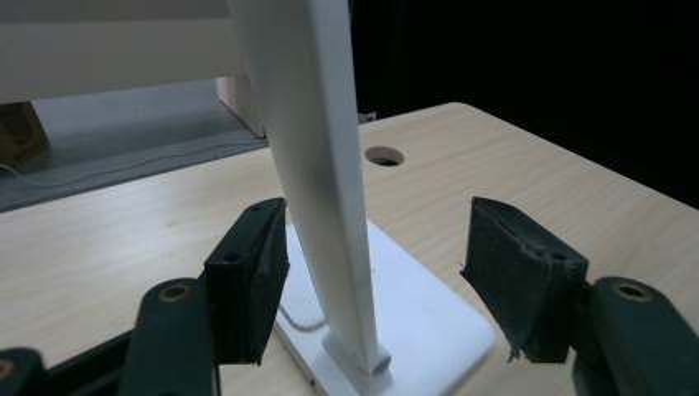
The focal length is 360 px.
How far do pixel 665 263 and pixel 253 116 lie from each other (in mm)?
1667

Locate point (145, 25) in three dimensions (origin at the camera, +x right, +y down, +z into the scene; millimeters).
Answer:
(-703, -600, 1229)

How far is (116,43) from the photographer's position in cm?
121.2

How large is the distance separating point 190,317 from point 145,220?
11.91 inches

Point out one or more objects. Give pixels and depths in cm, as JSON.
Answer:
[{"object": "lamp stem", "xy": [325, 205], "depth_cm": 11.6}]

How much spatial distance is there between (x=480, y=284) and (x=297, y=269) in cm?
20.2

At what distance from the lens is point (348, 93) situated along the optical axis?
8.8cm

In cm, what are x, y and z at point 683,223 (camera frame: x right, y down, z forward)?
(36.9, 2.7, 39.1)

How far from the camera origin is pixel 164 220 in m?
0.321

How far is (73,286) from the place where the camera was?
0.257 meters

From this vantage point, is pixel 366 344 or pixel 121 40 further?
pixel 121 40

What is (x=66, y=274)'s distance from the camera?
0.265 metres

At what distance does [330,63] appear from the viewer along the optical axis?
0.264 feet

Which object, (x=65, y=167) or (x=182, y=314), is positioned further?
(x=65, y=167)

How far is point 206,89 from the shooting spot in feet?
7.139

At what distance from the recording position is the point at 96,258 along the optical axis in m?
0.280

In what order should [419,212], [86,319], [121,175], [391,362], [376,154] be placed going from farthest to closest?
1. [121,175]
2. [376,154]
3. [419,212]
4. [86,319]
5. [391,362]

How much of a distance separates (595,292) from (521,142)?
0.504 meters
